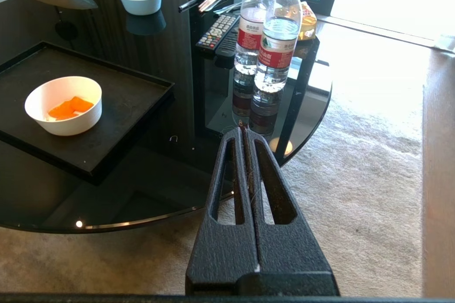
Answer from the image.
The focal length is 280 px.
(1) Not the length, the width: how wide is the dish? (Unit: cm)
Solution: approx. 12.4 cm
